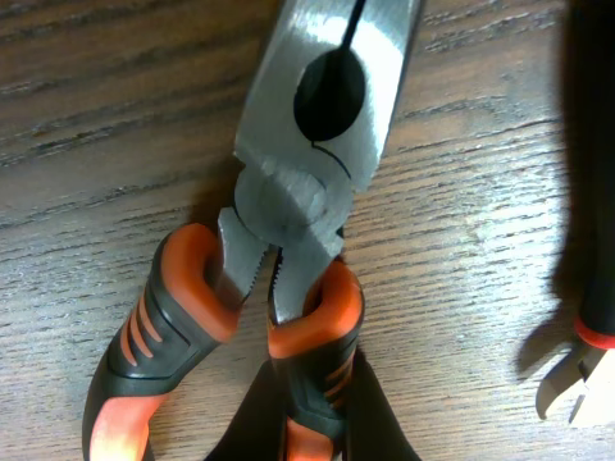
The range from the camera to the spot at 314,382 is 7.7 centimetres.
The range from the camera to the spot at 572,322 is 8.7 centimetres.
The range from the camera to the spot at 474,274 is 8.1 centimetres.
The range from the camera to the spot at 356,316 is 7.4 centimetres.
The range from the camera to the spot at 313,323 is 7.4 centimetres.
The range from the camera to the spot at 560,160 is 6.8 centimetres.
